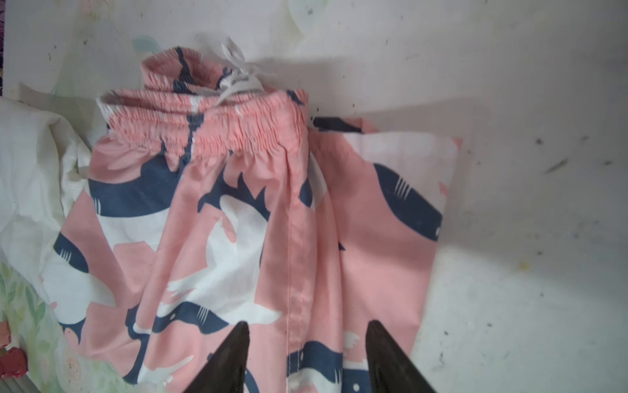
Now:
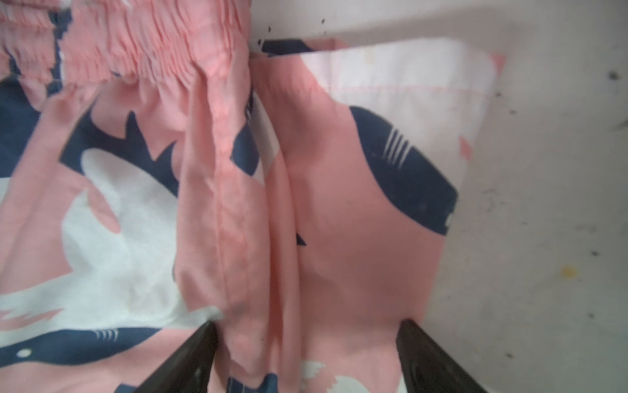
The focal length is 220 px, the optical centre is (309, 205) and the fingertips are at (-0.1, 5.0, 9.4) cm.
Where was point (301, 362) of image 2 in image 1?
[342, 332]
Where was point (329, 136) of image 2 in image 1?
[360, 180]
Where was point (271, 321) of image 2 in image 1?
[316, 299]
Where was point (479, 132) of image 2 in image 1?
[452, 178]
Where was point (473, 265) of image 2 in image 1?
[461, 262]
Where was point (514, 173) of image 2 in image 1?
[482, 201]
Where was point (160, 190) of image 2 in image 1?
[258, 216]
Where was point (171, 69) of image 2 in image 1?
[264, 147]
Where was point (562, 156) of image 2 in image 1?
[513, 190]
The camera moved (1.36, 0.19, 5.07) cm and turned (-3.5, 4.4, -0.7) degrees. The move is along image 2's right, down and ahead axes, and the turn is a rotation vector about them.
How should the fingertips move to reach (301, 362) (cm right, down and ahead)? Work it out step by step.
Match in image 1: (342, 332)
Lens distortion: small
Without the rotation = (342, 332) rotated by (3.5, -4.4, 0.7) degrees = (323, 314)
Disparity in y = 314 - 362 = -48 px
Pixels from centre = 314 - 205 = 109 px
Depth = (focal length * move down - pixels from centre * move ahead) / disparity = (220 * 0.19 - 109 * 5.07) / (-48) = (41.8 - 552.63) / (-48) = -510.83 / (-48) = 10.6 cm
Right of the camera ≈ -0.4 cm
Down from the camera ≈ 7.0 cm
Offset = (right, down, depth) - fingertips = (-0.4, 7.0, 10.6) - (-0.1, 5.0, 9.4) = (-0.3, 2.0, 1.2) cm
Would closing now pinch that exact spot? no
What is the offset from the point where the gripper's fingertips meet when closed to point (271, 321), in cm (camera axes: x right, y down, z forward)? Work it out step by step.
Match in image 1: (316, 299)
Lens distortion: small
Without the rotation = (316, 299) rotated by (3.5, -4.4, 0.7) degrees = (298, 284)
Disparity in y = 284 - 321 = -37 px
Pixels from centre = 284 - 205 = 79 px
Depth = (focal length * move down - pixels from centre * move ahead) / disparity = (220 * 0.19 - 79 * 5.07) / (-37) = (41.8 - 400.53) / (-37) = -358.73 / (-37) = 9.7 cm
Right of the camera ≈ -1.7 cm
Down from the camera ≈ 4.8 cm
Offset = (right, down, depth) - fingertips = (-1.7, 4.8, 9.7) - (-0.1, 5.0, 9.4) = (-1.6, -0.2, 0.3) cm
Would closing now pinch that exact spot? yes
